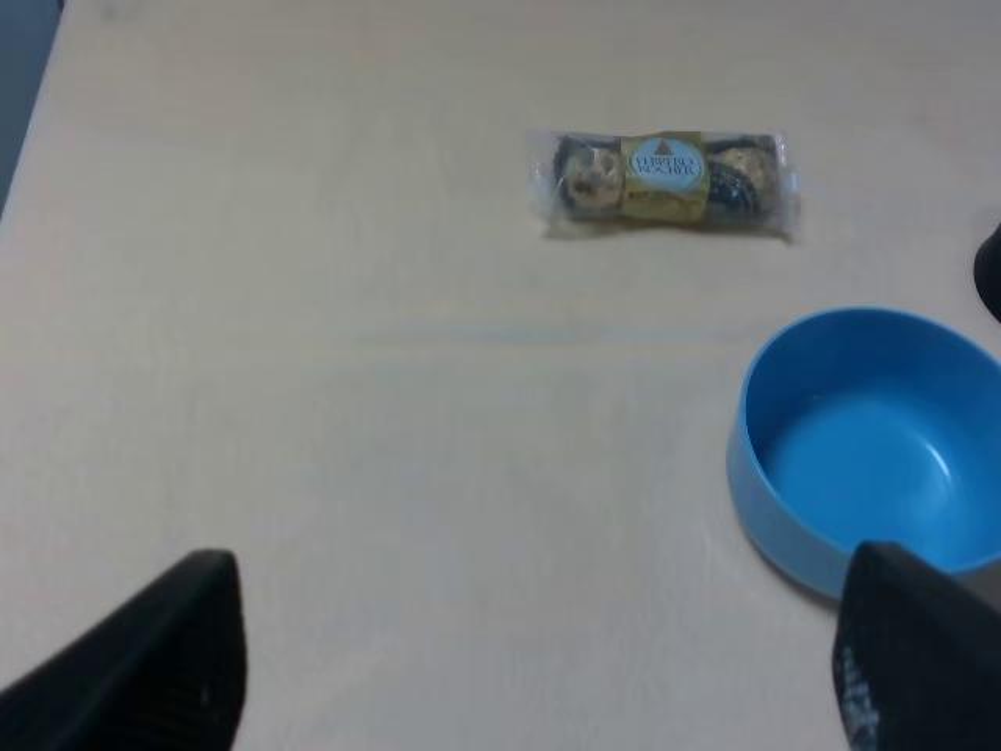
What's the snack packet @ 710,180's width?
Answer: 1.6 inches
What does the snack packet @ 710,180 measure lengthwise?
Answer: 5.1 inches
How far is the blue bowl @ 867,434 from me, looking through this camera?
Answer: 15.6 inches
